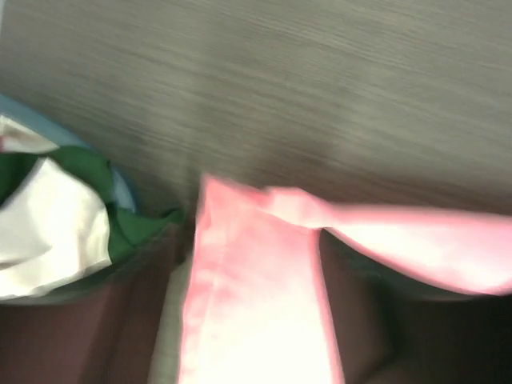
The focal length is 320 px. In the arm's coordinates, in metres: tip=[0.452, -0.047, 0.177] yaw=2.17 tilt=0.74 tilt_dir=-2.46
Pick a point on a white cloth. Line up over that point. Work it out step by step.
White cloth: pixel (54, 220)
Spot straight below the gripper: (263, 192)
Error right in the image ≈ -0.144 m
Error up in the image ≈ -0.009 m
Image right, in the arm's axes = (cos(yaw), sin(yaw)) = (cos(2.17), sin(2.17)) = (-0.564, 0.826)
Image up, in the arm's axes = (-sin(yaw), cos(yaw)) = (-0.826, -0.564)
Move = error right × image right + error up × image up = -0.144 × (-0.564, 0.826) + (-0.009) × (-0.826, -0.564) = (0.089, -0.114) m
Goal = tip + move = (0.452, -0.047) + (0.089, -0.114) = (0.541, -0.161) m
Distance to move = √(0.089² + (-0.114)²) = 0.145 m
Already lined up (within 0.02 m)? 0.145 ≥ 0.02, so no
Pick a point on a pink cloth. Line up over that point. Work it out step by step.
Pink cloth: pixel (258, 323)
Spot straight below the gripper: (263, 192)
Error right in the image ≈ -0.004 m
Error up in the image ≈ -0.129 m
Image right, in the arm's axes = (cos(yaw), sin(yaw)) = (cos(2.17), sin(2.17)) = (-0.564, 0.826)
Image up, in the arm's axes = (-sin(yaw), cos(yaw)) = (-0.826, -0.564)
Move = error right × image right + error up × image up = -0.004 × (-0.564, 0.826) + (-0.129) × (-0.826, -0.564) = (0.109, 0.069) m
Goal = tip + move = (0.452, -0.047) + (0.109, 0.069) = (0.561, 0.022) m
Distance to move = √(0.109² + 0.069²) = 0.129 m
Already lined up (within 0.02 m)? 0.129 ≥ 0.02, so no
